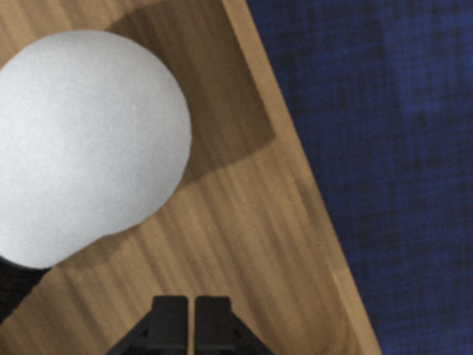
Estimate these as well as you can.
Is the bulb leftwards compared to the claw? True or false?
True.
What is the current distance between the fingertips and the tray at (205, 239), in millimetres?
41 millimeters.
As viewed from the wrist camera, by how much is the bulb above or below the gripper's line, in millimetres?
32 millimeters up.
